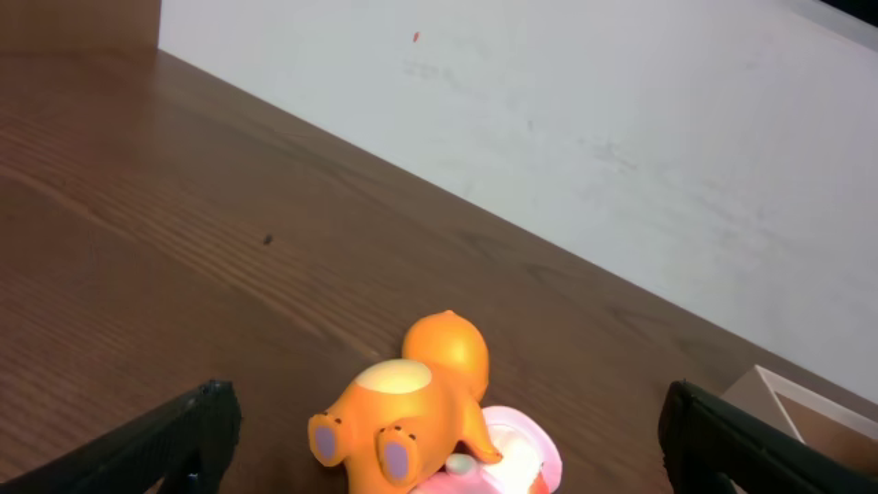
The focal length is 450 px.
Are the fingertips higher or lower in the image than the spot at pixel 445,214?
Lower.
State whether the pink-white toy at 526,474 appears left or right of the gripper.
Right.
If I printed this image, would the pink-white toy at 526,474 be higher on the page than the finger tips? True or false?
False.
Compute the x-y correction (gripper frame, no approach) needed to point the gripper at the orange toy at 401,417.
0.019 m to the left and 0.094 m down.
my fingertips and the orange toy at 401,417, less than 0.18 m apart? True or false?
True.
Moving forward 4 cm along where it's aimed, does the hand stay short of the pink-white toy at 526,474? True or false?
True.
